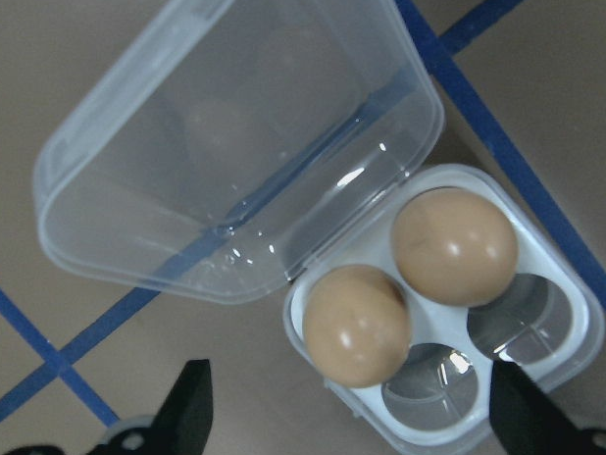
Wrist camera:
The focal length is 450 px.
Between the point at x=459, y=209 and the point at x=403, y=130, the one more in the foreground is the point at x=459, y=209.
Relative to the camera, the point at x=8, y=243 sits at a depth of two hundred twenty-four millimetres.
The distance between the lens and the point at x=130, y=132 is two hundred five millimetres.
From the lens, the point at x=269, y=391 is about two hundred thirty-two millimetres away.
The photo places the point at x=283, y=189 at a depth of two hundred six millimetres.
Along the camera's viewing axis, the point at x=0, y=248 is two hundred twenty-five millimetres out.
